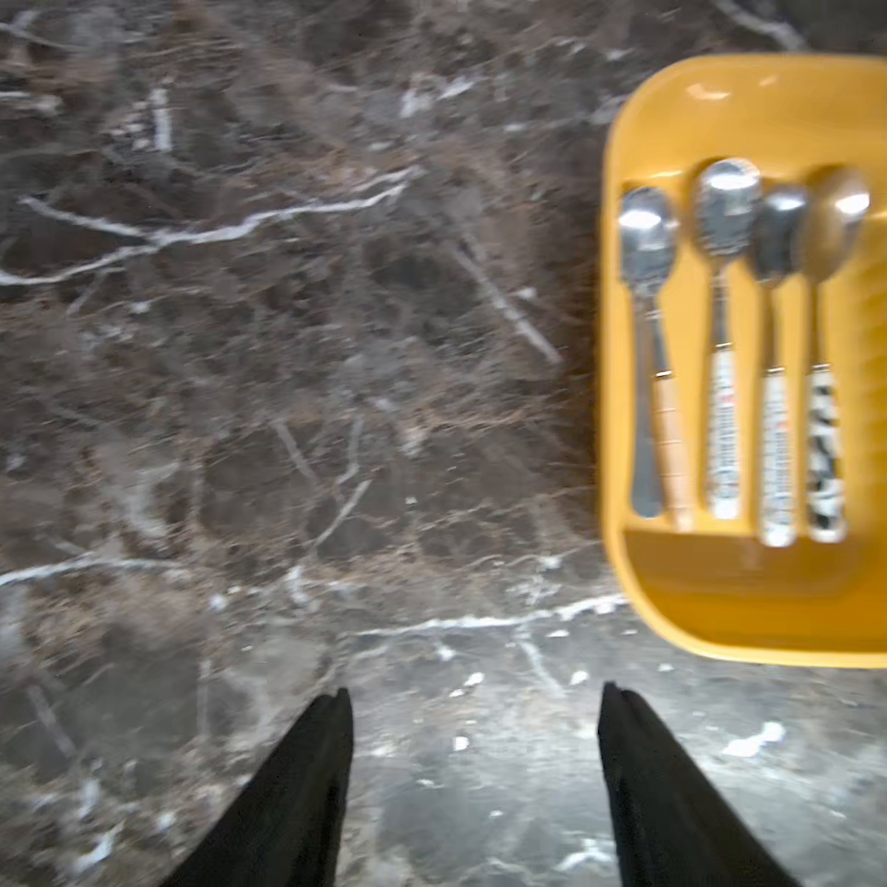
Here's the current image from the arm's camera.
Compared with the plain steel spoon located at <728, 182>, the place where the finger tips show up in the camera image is lower.
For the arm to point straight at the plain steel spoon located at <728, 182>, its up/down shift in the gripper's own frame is 7.9 centimetres up.
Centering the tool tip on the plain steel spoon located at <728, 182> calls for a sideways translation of 13.5 centimetres to the right.
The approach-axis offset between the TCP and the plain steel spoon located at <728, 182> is 22.2 centimetres.
